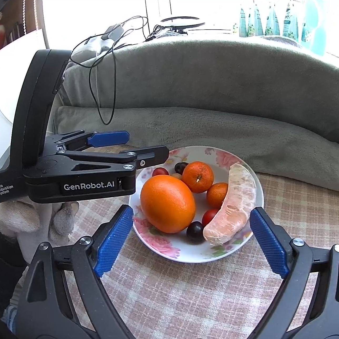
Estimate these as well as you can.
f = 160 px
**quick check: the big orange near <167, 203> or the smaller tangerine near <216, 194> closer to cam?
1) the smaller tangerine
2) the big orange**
2

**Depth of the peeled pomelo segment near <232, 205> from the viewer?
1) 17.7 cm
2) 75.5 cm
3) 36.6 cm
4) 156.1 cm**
1

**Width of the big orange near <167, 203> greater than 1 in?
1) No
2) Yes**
2

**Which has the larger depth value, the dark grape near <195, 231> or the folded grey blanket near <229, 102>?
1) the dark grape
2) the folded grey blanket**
2

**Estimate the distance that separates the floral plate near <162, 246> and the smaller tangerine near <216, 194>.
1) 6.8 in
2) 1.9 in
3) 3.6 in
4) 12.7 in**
3

